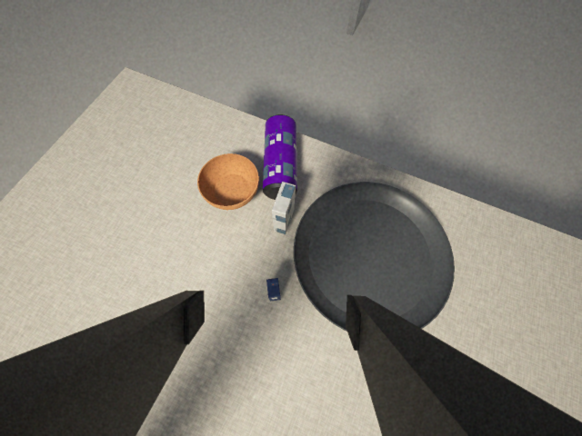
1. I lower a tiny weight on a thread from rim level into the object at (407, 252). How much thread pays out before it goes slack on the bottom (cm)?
2 centimetres
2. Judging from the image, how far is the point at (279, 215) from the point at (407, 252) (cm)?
21 centimetres
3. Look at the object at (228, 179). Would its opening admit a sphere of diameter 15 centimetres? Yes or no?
no
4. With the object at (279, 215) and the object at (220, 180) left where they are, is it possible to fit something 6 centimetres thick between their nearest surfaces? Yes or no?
no
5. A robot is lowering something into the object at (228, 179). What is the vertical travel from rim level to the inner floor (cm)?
3 centimetres
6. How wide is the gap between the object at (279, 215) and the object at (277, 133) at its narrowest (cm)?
1 centimetre
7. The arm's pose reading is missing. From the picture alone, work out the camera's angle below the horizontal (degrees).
68 degrees
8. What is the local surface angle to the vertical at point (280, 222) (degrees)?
0 degrees
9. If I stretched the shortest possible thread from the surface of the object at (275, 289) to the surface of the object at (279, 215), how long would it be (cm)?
8 centimetres
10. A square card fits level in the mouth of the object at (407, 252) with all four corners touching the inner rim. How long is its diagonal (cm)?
23 centimetres
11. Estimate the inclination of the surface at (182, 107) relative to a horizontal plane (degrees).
0 degrees
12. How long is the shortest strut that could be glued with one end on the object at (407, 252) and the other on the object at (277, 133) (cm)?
3 centimetres
